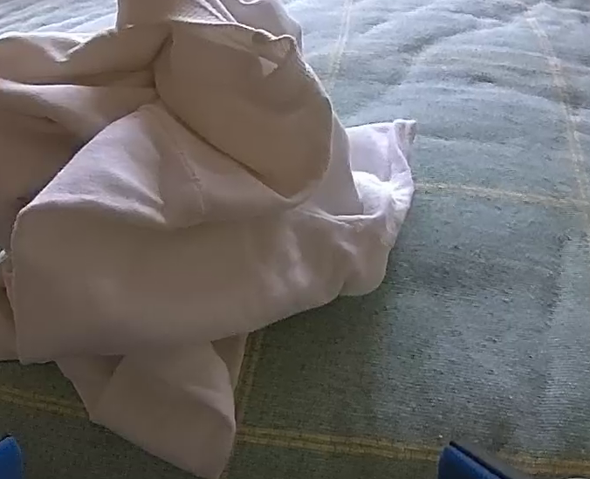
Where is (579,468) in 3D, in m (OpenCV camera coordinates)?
(0.116, 0.089, 0.232)

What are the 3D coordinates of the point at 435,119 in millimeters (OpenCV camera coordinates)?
(86, -73, 385)

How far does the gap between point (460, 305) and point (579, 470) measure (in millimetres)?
90

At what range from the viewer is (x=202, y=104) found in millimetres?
252

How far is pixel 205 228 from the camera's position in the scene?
230 mm

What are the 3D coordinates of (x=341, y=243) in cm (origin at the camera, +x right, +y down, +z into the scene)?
(1.9, 0.2, 25.9)

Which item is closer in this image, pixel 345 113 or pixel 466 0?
pixel 345 113

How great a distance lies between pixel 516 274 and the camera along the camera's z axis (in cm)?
29.5

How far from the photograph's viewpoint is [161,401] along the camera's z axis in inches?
9.19

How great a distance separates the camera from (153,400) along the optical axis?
0.770 feet

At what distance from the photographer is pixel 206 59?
9.88 inches

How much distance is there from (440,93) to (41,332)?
0.990 ft

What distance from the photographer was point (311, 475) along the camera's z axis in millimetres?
240

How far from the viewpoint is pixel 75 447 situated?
0.25 meters

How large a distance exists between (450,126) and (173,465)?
252mm

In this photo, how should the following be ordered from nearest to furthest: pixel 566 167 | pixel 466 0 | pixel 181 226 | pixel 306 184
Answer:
pixel 181 226 < pixel 306 184 < pixel 566 167 < pixel 466 0

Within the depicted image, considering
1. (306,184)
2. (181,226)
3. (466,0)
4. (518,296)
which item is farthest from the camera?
(466,0)

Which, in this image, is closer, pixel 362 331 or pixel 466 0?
pixel 362 331

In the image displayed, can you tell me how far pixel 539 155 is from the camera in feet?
1.18

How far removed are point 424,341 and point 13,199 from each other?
7.14 inches

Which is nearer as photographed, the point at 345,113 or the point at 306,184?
the point at 306,184

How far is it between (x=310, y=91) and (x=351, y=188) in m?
0.05

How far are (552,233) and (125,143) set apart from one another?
212 mm
